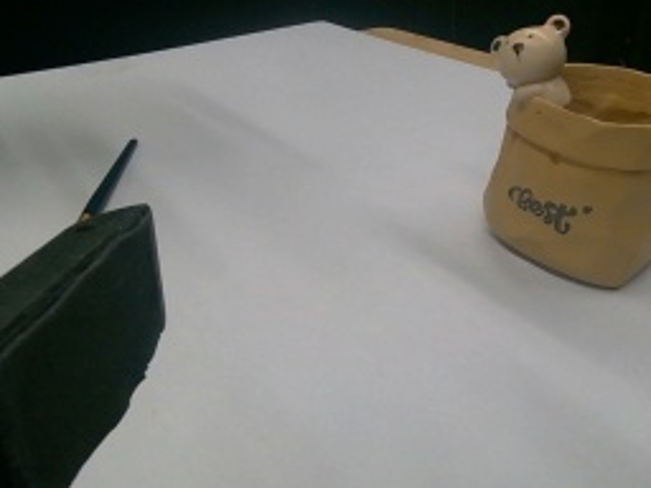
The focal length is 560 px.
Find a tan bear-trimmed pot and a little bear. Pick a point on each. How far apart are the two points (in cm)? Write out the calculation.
Tan bear-trimmed pot: at (583, 189), depth ≈ 22.1 cm
Little bear: at (532, 52), depth ≈ 22.1 cm
Gap across the image ≈ 5.9 cm
Depth gap = 22.1 − 22.1 = 0.0 cm
Distance = √(gap across the image² + depth gap²) = √(5.9² + 0.0²) = 5.9 cm
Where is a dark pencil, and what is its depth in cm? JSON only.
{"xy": [108, 186], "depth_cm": 32.2}
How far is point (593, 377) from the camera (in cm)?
19.8
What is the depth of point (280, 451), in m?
0.173
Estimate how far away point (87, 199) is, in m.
0.318
